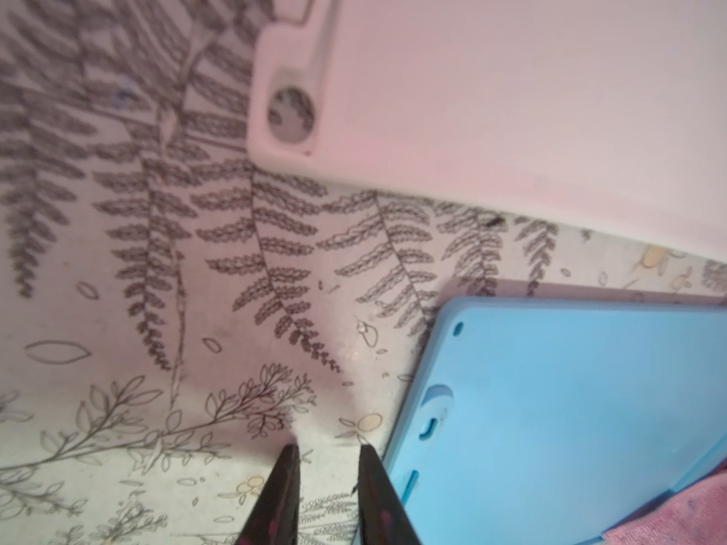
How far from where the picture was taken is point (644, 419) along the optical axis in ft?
0.54

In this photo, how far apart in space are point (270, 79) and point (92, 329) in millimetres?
55

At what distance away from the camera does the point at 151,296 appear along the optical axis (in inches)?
2.22

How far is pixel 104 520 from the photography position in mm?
77

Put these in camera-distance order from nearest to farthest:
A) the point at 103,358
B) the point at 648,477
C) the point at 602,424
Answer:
the point at 103,358 < the point at 602,424 < the point at 648,477

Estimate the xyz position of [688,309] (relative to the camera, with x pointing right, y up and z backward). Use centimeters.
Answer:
(12.1, -1.3, -12.6)

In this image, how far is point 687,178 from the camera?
9.0 cm

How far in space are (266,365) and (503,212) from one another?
0.07 m

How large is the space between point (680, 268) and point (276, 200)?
0.439ft

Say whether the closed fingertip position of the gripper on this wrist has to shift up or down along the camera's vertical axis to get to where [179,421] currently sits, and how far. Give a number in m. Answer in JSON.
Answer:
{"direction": "up", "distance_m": 0.018}

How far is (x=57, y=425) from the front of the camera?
6.1 cm

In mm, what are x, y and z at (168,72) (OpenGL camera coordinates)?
(-29, 28, -44)

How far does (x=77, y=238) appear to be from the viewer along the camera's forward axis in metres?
0.05

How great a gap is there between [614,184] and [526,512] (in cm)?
17.0

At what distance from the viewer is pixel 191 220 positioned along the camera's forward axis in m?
0.05

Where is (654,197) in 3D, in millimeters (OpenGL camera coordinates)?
(77, 19, -90)

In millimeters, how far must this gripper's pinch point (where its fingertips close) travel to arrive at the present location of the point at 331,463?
7

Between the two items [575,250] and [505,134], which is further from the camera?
[575,250]

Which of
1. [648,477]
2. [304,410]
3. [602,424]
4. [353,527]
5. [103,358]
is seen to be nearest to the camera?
[103,358]

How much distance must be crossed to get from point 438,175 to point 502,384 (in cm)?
7.3

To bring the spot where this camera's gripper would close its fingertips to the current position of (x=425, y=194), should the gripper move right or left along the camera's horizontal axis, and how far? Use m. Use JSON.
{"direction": "right", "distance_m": 0.022}

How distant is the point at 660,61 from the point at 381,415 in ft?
0.34

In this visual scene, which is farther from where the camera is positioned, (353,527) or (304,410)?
(353,527)

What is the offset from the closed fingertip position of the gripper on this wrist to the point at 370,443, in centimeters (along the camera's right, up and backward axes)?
(1.1, 0.1, -0.5)

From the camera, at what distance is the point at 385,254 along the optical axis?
7.0 cm

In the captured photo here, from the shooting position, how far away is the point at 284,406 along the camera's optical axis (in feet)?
0.26
